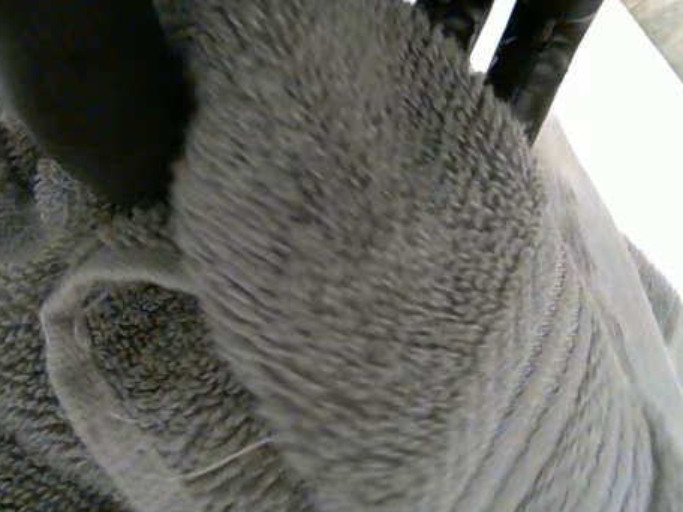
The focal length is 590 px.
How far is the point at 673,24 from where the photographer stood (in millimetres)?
561

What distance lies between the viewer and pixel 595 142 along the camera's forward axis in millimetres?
412

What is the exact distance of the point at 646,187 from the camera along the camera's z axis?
16.65 inches

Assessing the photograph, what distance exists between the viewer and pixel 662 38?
56.9cm
